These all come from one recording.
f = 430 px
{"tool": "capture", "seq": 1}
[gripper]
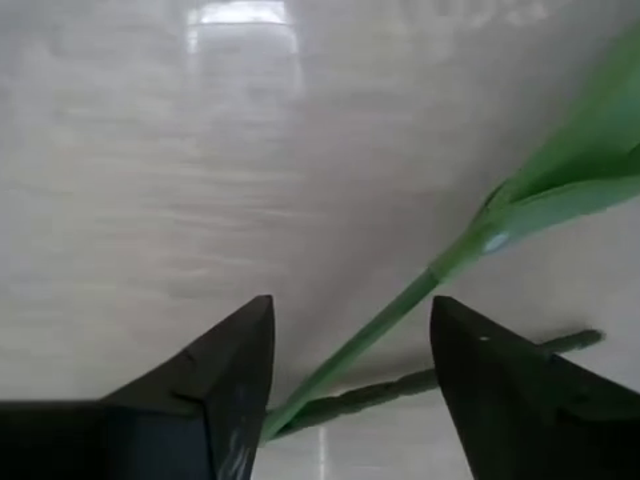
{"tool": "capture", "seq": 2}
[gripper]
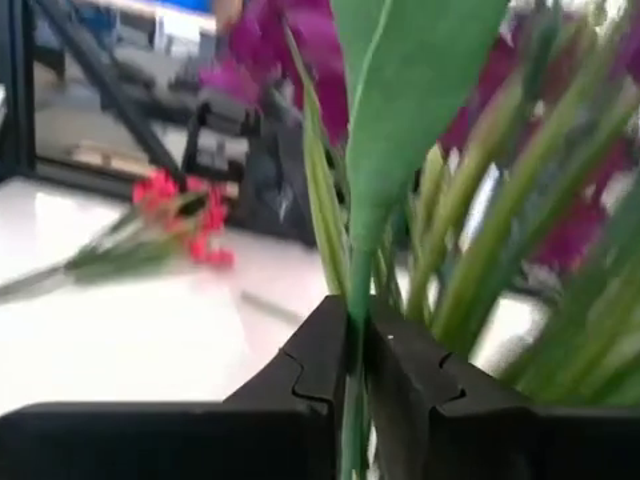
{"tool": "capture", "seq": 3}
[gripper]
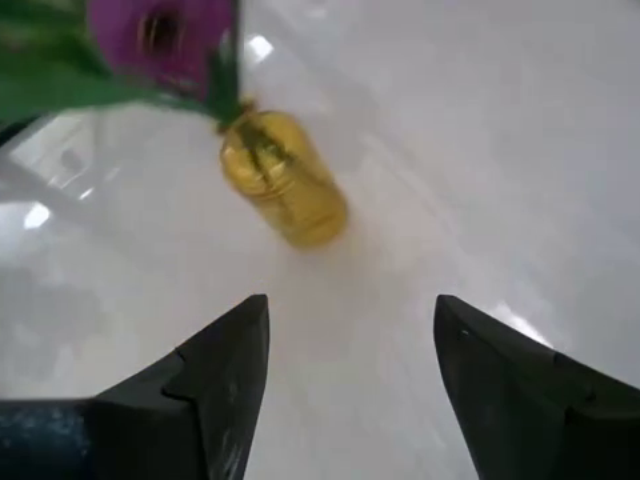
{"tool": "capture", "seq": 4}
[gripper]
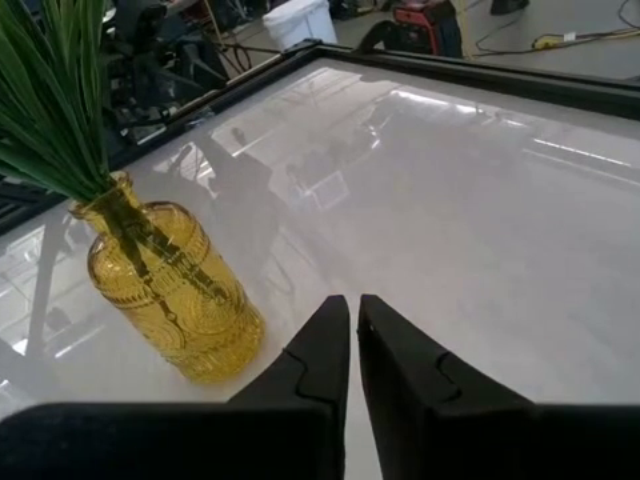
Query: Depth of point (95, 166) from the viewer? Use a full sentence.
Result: The distance between the lens and point (95, 166) is 185 mm.
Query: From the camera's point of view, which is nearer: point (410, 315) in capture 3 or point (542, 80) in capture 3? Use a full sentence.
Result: In the depth comparison of point (410, 315) in capture 3 and point (542, 80) in capture 3, the closer one is point (410, 315) in capture 3.
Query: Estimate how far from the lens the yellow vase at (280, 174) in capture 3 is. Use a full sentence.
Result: The picture puts the yellow vase at (280, 174) in capture 3 at a depth of 277 mm.
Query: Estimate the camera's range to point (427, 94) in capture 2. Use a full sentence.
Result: From the lens, point (427, 94) in capture 2 is about 89 mm away.
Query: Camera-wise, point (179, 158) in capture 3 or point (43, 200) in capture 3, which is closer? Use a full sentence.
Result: Comparing point (179, 158) in capture 3 with point (43, 200) in capture 3, the nearer to the camera is point (179, 158) in capture 3.
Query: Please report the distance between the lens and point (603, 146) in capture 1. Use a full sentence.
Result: The distance between the lens and point (603, 146) in capture 1 is 95 mm.
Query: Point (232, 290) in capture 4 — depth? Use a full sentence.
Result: Seen from the camera, point (232, 290) in capture 4 lies at a depth of 245 mm.
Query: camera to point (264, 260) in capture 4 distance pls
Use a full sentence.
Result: Seen from the camera, point (264, 260) in capture 4 lies at a depth of 331 mm.
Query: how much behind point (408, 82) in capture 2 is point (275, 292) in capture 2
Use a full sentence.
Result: With point (408, 82) in capture 2 set to zero depth, point (275, 292) in capture 2 sits at 369 mm.
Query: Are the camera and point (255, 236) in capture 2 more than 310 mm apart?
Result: yes
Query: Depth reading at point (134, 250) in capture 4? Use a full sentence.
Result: The z-distance from the camera to point (134, 250) in capture 4 is 208 mm.
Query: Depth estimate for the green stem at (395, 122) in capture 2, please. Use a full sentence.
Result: The z-distance from the camera to the green stem at (395, 122) in capture 2 is 91 mm.
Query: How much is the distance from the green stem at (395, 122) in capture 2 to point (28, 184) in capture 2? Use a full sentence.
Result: A straight line from the green stem at (395, 122) in capture 2 to point (28, 184) in capture 2 would be 568 mm long.
